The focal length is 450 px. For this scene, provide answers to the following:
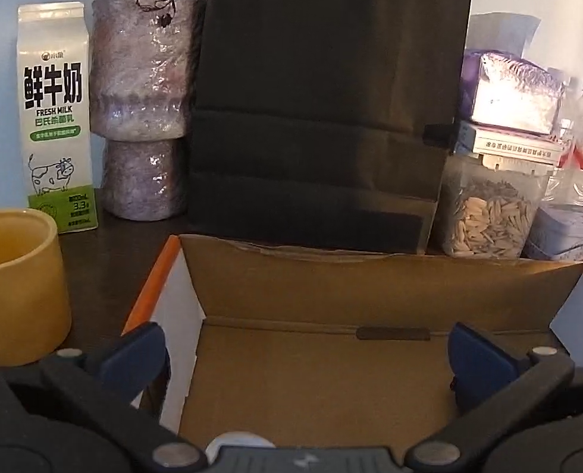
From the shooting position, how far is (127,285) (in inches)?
13.98

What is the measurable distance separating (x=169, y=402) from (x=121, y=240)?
0.244m

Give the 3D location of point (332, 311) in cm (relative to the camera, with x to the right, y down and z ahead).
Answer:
(2.9, 5.4, 31.8)

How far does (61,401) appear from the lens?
0.077 meters

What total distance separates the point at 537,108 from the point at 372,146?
17.3 cm

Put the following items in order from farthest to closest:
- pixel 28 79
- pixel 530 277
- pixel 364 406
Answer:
pixel 28 79
pixel 530 277
pixel 364 406

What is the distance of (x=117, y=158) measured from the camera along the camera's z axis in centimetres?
44.7

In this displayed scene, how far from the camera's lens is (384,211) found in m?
0.447

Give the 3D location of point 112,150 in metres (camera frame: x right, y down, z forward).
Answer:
(-0.195, -0.092, 0.447)

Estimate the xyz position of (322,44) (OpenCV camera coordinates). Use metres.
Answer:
(0.028, -0.180, 0.390)

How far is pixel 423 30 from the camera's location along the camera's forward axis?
37.2 centimetres

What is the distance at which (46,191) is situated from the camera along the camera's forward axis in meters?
0.392

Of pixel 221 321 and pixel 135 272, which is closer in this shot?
pixel 221 321

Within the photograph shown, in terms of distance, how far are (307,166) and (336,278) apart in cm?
16.3

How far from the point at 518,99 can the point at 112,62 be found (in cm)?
39.6

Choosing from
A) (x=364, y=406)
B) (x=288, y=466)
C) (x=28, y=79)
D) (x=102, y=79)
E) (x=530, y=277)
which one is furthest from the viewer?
(x=102, y=79)

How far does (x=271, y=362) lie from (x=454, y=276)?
144mm

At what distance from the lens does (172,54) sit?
39.8 centimetres

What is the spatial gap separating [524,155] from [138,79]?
38.0 centimetres

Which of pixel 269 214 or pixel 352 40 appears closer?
pixel 352 40

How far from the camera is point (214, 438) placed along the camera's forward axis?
228mm

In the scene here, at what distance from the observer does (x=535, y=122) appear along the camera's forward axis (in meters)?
0.381

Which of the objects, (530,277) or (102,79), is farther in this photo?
(102,79)
